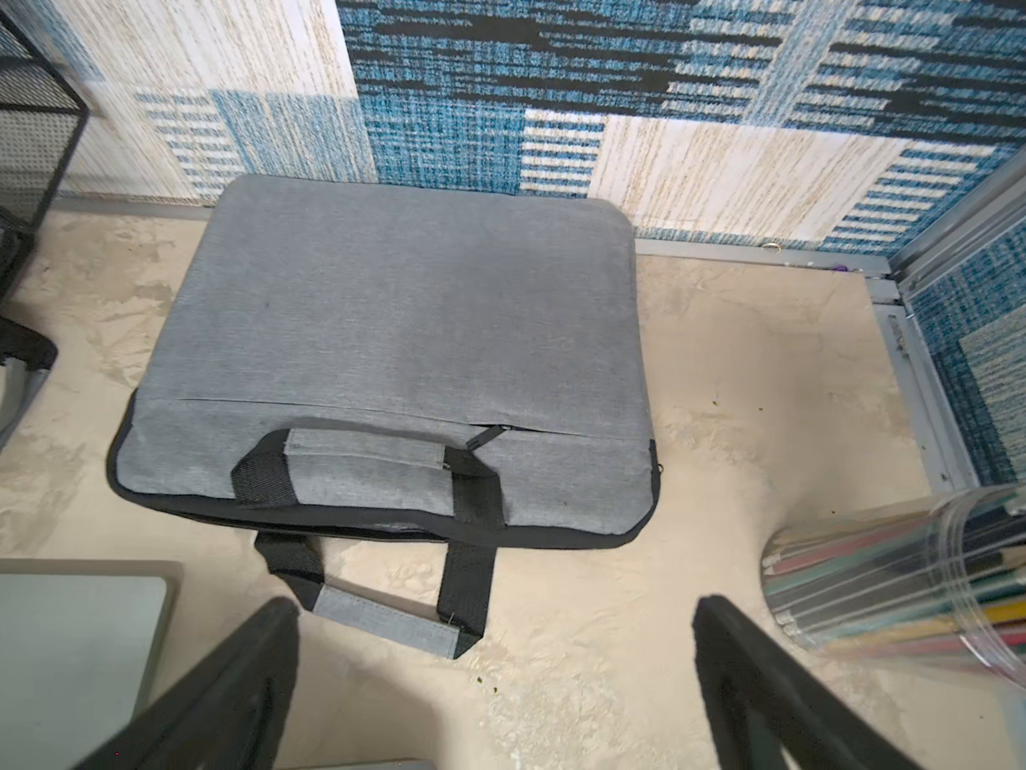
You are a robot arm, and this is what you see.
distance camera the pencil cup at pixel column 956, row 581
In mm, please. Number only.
187
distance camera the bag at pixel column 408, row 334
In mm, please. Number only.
364
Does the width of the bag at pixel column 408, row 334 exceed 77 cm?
No
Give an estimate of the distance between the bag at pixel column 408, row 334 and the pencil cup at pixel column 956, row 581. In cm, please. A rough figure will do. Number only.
35
